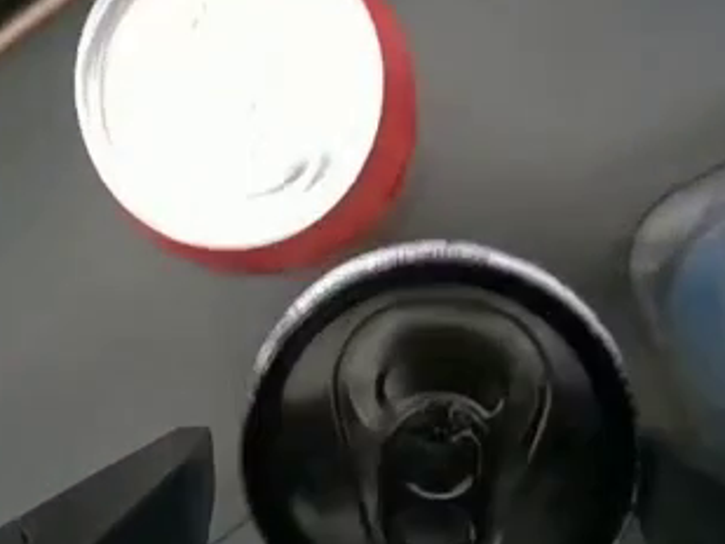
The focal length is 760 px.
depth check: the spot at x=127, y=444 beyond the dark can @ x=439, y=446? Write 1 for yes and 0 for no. 1
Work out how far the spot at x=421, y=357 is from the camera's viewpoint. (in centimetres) Looks like 10.3 centimetres.
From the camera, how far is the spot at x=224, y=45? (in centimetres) It's roughly 13.5 centimetres from the lens.
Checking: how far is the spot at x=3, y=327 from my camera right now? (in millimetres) Estimated at 272 millimetres.
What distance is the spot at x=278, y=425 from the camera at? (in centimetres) Somewhere near 10.5 centimetres.
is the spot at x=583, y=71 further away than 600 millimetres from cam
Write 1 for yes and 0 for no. 0
